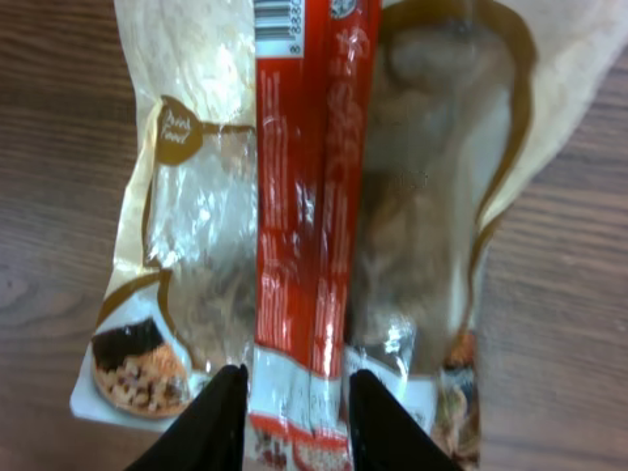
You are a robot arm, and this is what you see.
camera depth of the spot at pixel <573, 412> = 149 mm.
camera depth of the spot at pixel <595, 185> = 125 mm.
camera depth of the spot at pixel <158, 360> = 152 mm.
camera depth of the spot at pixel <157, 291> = 152 mm.
